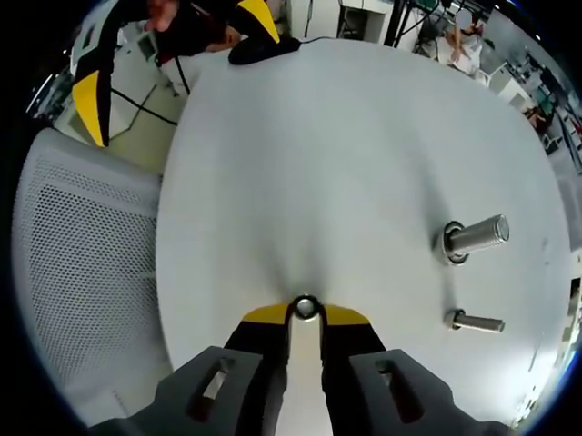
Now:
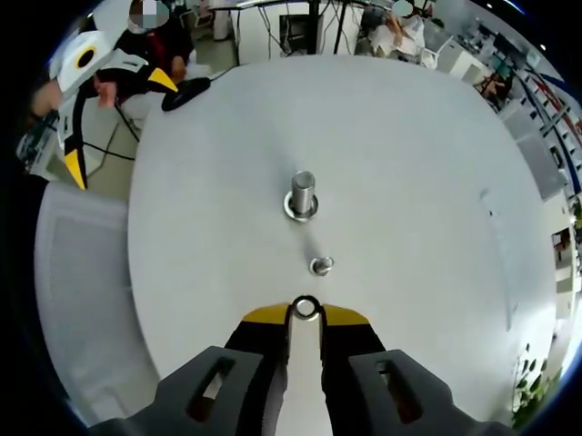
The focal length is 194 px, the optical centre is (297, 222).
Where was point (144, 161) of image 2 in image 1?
[193, 121]
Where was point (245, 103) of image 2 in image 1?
[354, 80]
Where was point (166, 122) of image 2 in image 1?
[232, 78]
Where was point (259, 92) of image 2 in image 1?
[367, 73]
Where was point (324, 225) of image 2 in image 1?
[459, 269]
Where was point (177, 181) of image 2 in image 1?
[258, 162]
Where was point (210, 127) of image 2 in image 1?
[309, 97]
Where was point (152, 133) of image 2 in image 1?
[210, 89]
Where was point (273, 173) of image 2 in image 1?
[412, 187]
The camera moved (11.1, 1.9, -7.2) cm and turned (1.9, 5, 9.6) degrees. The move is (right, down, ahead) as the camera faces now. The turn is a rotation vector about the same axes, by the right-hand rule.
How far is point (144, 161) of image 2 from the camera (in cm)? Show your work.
Same point in image 1: (193, 121)
Lens distortion: too large to triangulate
Estimated depth: about 23.9 cm
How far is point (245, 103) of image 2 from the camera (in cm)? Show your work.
Same point in image 1: (354, 80)
Lens distortion: too large to triangulate
Estimated depth: about 27.2 cm
